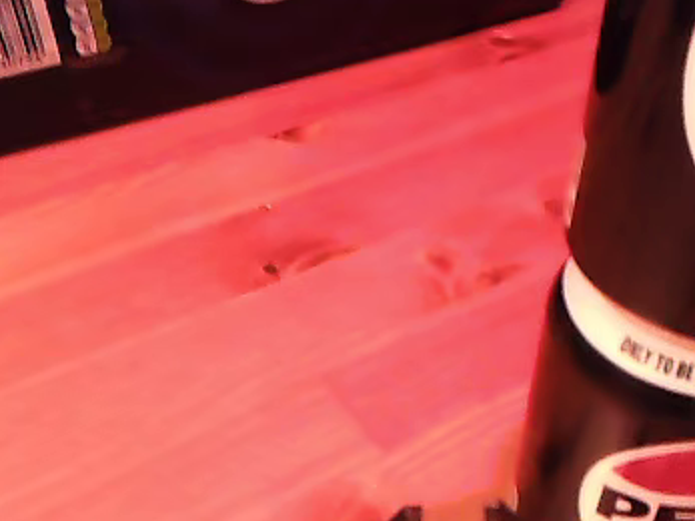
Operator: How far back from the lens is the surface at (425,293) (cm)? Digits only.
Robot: 35.3
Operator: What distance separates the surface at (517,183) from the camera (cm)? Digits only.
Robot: 40.8
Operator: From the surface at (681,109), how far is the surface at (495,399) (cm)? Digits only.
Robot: 18.0
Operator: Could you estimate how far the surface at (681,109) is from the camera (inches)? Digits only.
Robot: 5.8
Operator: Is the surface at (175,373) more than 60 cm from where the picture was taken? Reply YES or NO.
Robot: NO.
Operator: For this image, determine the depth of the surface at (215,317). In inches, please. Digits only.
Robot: 13.5
